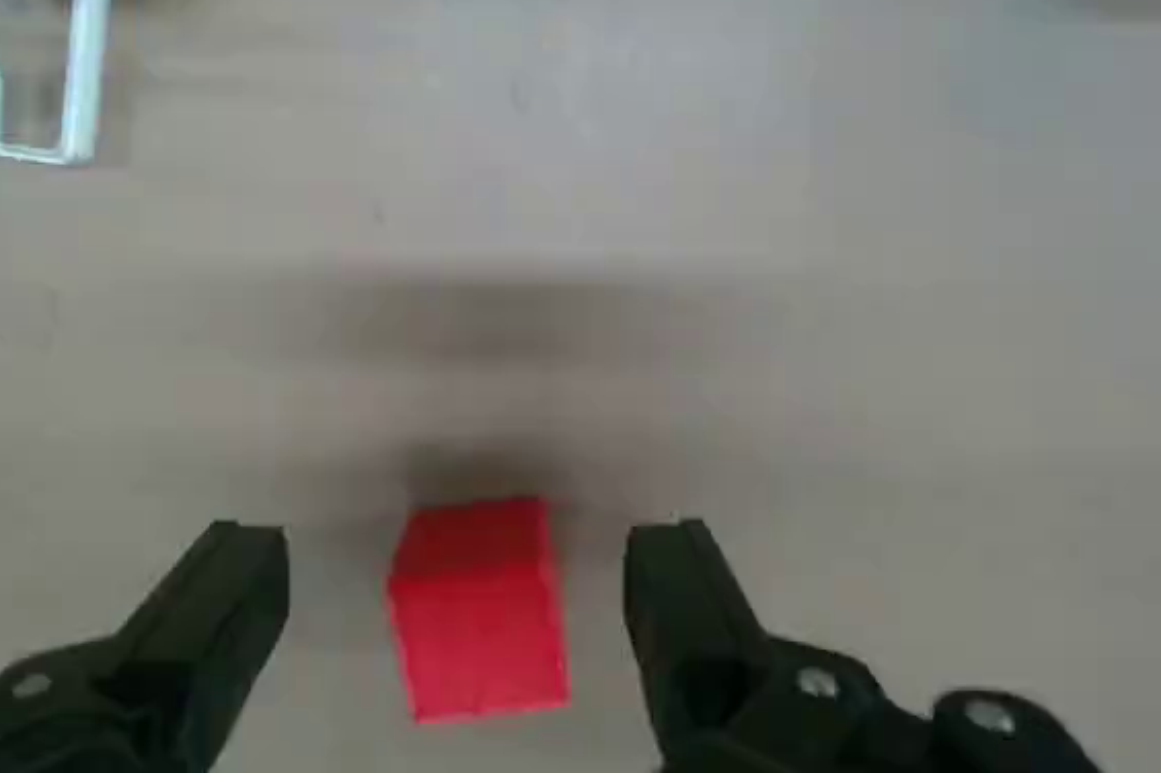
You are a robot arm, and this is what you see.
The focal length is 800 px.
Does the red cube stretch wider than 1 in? Yes
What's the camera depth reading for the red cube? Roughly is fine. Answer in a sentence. In camera coordinates, the red cube has a depth of 9 in.
